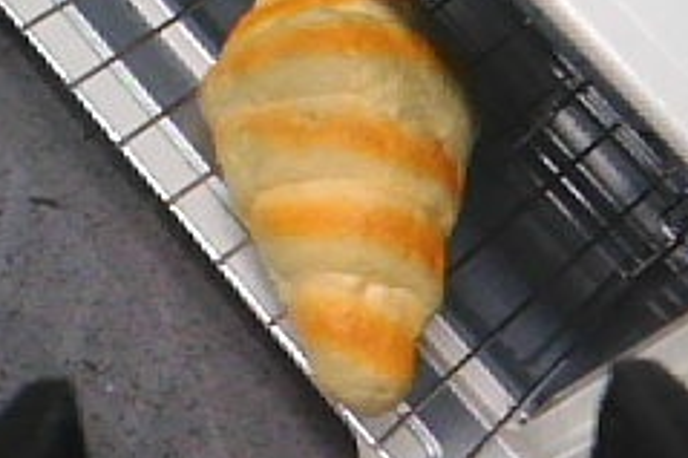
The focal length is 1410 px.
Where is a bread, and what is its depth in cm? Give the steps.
Position in the image: (332, 105)
Endpoints: (243, 215), (470, 109)
Apparent span = √((470 - 243)² + (215 - 109)²) = 251 px
Physical span ≈ 7.1 cm
Distance from the camera = focal length × physical span / apparent span = 1410 × 7.1 / 251 = 39.9 cm
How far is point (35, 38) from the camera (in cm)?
45.8
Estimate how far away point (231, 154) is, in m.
0.399
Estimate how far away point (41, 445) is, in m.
0.098
